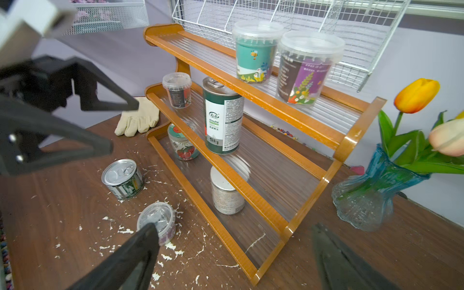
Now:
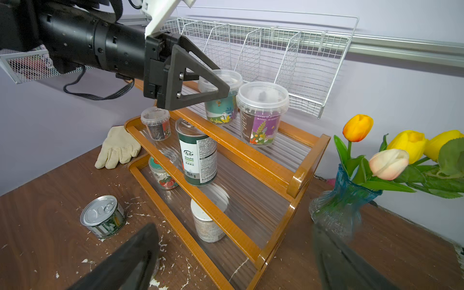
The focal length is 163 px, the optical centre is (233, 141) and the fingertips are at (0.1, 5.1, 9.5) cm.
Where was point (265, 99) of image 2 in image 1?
[316, 44]
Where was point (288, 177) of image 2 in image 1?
[338, 138]
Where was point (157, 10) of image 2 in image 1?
out of view
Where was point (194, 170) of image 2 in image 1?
[217, 135]
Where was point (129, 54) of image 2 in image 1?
out of view
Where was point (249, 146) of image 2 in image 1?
[287, 105]
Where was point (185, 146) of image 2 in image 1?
[211, 106]
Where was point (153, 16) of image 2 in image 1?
out of view
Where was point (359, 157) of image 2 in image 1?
[412, 132]
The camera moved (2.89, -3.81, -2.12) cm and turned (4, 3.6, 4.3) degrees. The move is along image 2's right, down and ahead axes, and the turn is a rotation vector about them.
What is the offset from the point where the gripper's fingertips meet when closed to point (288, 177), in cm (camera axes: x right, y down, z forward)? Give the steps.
Same point in image 1: (338, 138)
Lens distortion: small
Without the rotation = (338, 138) rotated by (-4, -3.6, -4.3) degrees = (324, 142)
Disparity in x = 324 - 288 = 36 px
Pixels from centre = 324 - 233 = 91 px
Depth = (focal length * move right - pixels from centre * move ahead) / disparity = (163 * 2.89 - 91 * (-2.12)) / 36 = (471.07 - (-192.92)) / 36 = 663.99 / 36 = 18.4 cm
Right of the camera: about 6.3 cm
Down from the camera: about 3.9 cm
From the fingertips = (right, down, depth) - fingertips = (6.3, 3.9, 18.4) - (0.1, 5.1, 9.5) = (6.2, -1.2, 8.9) cm
Is that point where the fingertips would close? no
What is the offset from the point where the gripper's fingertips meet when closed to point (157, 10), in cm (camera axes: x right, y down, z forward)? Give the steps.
Same point in image 1: out of view, so can't triangulate
Depth by eye: about 15.8 cm
Right of the camera: about -7.4 cm
Down from the camera: about -11.9 cm
From the fingertips = (right, down, depth) - fingertips = (-7.4, -11.9, 15.8) - (0.1, 5.1, 9.5) = (-7.5, -17.0, 6.3) cm
Is that point where the fingertips would close? no
